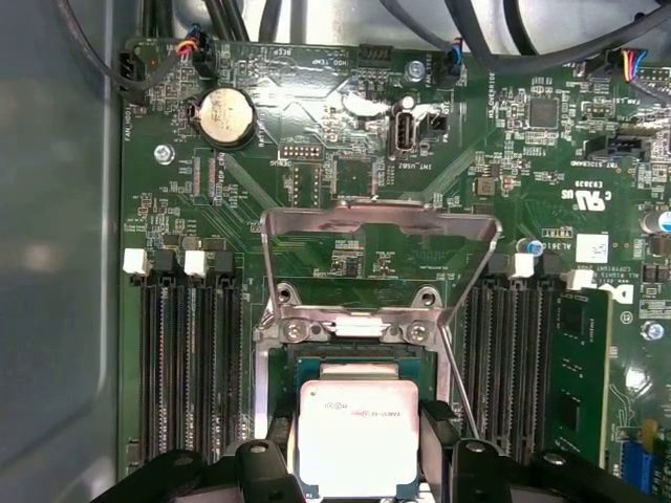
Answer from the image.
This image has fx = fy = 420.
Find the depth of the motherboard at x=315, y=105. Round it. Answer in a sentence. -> From the viewpoint of this photo, the motherboard at x=315, y=105 is 16 centimetres away.
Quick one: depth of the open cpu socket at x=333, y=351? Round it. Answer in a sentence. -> The distance from the camera to the open cpu socket at x=333, y=351 is 16 centimetres.
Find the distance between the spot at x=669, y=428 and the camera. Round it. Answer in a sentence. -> From the lens, the spot at x=669, y=428 is about 17 centimetres away.
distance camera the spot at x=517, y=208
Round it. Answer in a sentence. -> The estimated depth of the spot at x=517, y=208 from the camera is 17 centimetres.
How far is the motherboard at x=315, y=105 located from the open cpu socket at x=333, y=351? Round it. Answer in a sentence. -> The motherboard at x=315, y=105 and the open cpu socket at x=333, y=351 are 10 centimetres apart.
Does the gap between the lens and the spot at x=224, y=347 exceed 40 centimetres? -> No.
